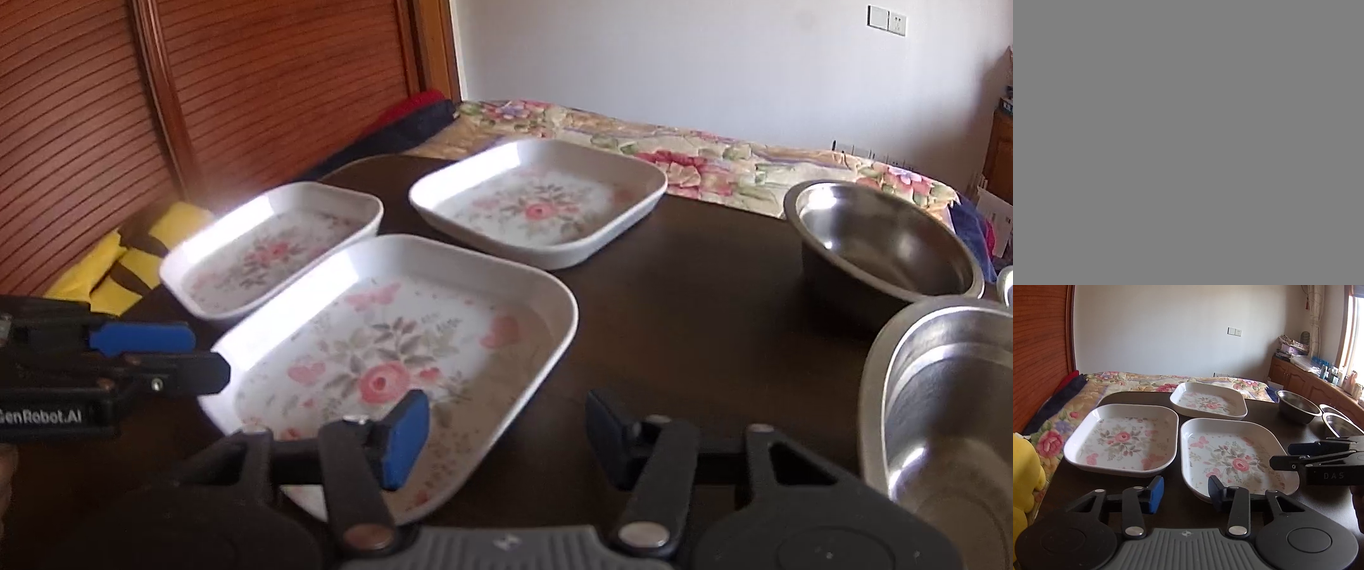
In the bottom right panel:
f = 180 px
In this image, is the floral quilt at column 1138, row 381 over 630 mm away from the camera? Yes.
Please give distance of the floral quilt at column 1138, row 381 from the cluttered wooden cabinet at column 1315, row 379. Report lengths in millimetres. No need to be exact. The distance is about 1537 mm.
What's the depth to the dark table at column 1176, row 513 in millimetres? No need to be exact. That's 157 mm.
Tell me the distance from the viewpoint to the cluttered wooden cabinet at column 1315, row 379. Report lengths in millimetres. No need to be exact. 1305 mm, roughly.
In this image, is the spot at pixel column 1333, row 378 over 600 mm away from the camera? Yes.
Need the farther of the spot at pixel column 1137, row 523 and the spot at pixel column 1218, row 364 from the camera. the spot at pixel column 1218, row 364
